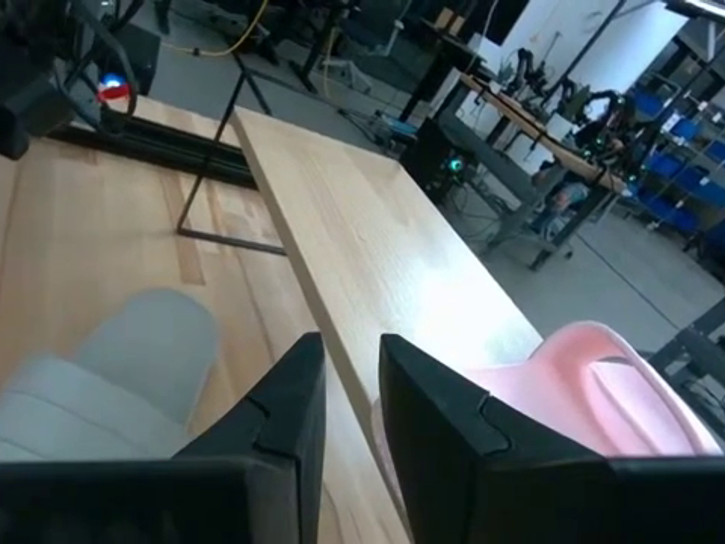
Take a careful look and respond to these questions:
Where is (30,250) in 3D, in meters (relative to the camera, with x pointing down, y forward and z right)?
(-0.018, 0.372, -0.267)

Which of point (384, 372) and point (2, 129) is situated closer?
point (384, 372)

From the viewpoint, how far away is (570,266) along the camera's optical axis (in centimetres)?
403.4

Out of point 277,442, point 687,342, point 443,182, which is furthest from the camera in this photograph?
point 443,182

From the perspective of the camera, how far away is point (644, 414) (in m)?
0.292

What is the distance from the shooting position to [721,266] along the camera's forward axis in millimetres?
4953

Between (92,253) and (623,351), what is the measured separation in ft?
1.302

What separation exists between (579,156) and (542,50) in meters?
1.245

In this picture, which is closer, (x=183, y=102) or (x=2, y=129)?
(x=2, y=129)

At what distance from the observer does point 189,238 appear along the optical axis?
0.494m

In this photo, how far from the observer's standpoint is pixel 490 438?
0.066 m

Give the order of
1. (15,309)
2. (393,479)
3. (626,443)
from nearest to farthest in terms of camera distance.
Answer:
(393,479)
(626,443)
(15,309)

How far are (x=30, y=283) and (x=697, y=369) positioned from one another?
121.23 inches

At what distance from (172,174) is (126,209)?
0.355ft

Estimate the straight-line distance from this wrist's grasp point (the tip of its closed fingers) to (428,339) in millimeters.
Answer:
190

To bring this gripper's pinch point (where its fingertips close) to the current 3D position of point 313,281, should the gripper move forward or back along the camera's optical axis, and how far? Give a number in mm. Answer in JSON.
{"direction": "forward", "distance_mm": 169}

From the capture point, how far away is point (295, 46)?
436.0cm

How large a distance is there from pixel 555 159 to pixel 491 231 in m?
0.611

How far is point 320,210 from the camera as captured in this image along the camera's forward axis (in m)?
0.353

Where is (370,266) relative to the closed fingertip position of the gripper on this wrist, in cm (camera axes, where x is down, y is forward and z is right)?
(-2.1, 21.7, 0.4)

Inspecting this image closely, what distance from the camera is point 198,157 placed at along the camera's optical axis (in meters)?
0.586

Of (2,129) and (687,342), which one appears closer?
(2,129)

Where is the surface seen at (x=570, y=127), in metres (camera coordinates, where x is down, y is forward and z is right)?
(-0.914, 3.239, 1.301)

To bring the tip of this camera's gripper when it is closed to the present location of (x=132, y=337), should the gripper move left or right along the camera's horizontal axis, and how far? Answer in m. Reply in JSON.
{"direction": "left", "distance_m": 0.161}

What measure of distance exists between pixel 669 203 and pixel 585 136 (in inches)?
91.22

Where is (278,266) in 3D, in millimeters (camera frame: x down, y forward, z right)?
(-6, 540, -94)

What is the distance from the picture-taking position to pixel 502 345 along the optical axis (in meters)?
0.340
